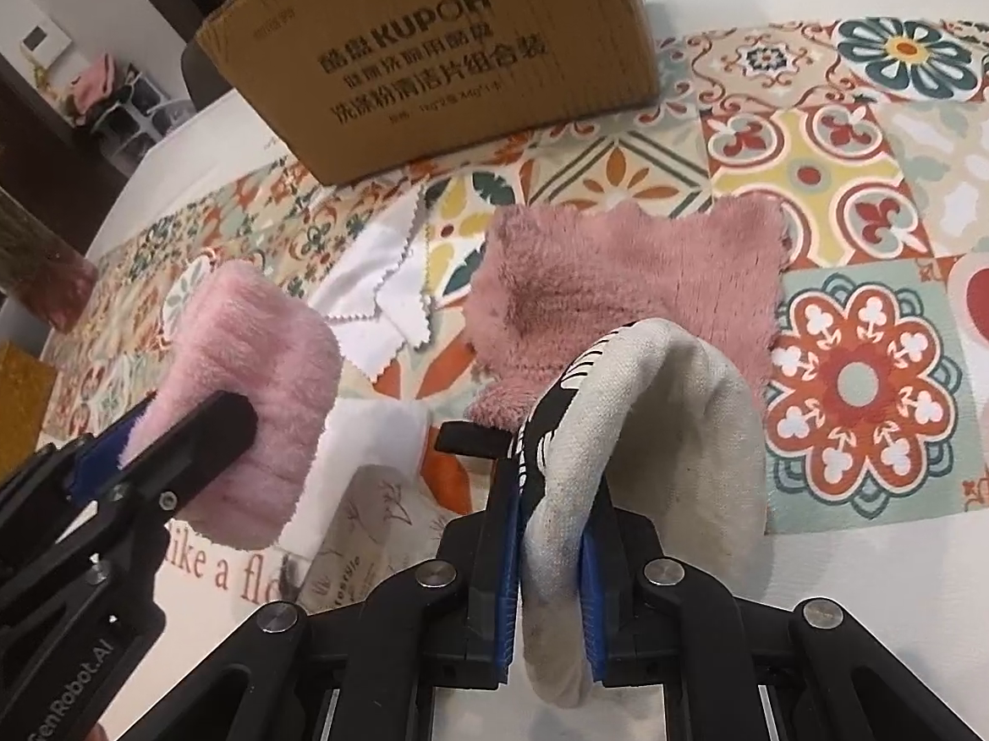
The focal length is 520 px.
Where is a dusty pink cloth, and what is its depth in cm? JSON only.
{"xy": [558, 277], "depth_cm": 17.5}
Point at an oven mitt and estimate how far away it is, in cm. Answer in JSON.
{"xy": [652, 411], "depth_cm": 11.8}
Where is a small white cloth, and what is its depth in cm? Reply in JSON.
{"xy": [370, 297], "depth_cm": 26.1}
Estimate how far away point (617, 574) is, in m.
0.08
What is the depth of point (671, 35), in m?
0.29
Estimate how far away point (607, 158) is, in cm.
25.1
